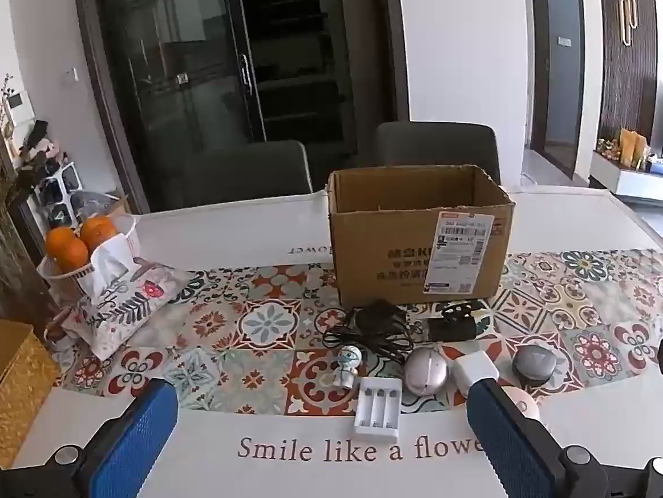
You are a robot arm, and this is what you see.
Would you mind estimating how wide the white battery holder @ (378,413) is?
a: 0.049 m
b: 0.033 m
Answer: a
